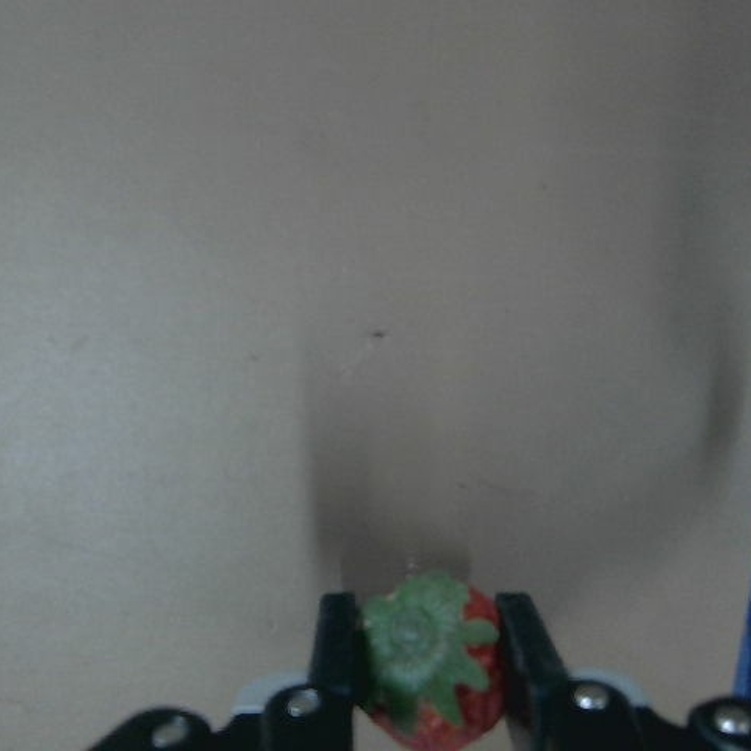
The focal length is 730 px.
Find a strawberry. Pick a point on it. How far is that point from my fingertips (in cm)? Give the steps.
Where the fingertips would meet: pixel (425, 639), depth ≈ 16.0 cm
Strawberry: pixel (432, 632), depth ≈ 13.6 cm
Ahead = object depth - fingertip depth = 13.6 - 16.0 = -2.4 cm
Right of the fingertips ≈ 0.0 cm
Down from the fingertips ≈ -1.0 cm
Distance = √(ahead² + right² + down²) = √((-2.4)² + 0.0² + (-1.0)²) = 2.6 cm
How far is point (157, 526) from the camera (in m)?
0.152
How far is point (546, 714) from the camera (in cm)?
11.4
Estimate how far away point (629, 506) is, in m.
0.157
